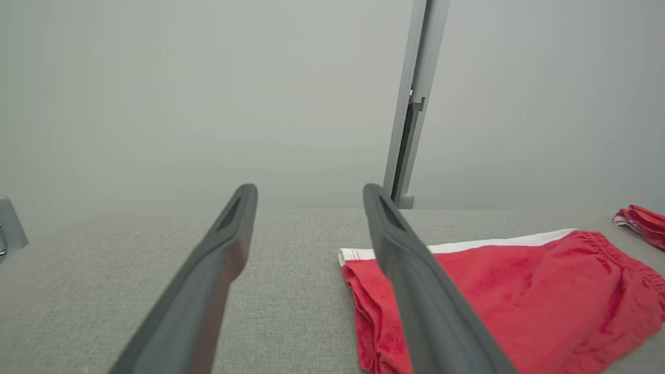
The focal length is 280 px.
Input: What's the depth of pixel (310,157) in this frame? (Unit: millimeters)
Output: Somewhere near 713 mm.
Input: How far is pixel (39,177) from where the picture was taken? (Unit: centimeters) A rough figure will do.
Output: The camera is 64 cm from pixel (39,177).
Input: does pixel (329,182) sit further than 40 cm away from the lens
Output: Yes.
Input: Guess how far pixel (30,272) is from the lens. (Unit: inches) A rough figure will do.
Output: It's 11 in away.
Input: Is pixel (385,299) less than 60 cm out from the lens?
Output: Yes.
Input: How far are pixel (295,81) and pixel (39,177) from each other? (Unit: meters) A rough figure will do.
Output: It comes to 0.69 m.
